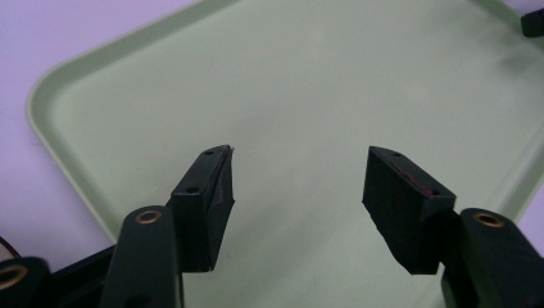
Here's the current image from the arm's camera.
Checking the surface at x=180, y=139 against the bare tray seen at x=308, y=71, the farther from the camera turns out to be the bare tray seen at x=308, y=71.
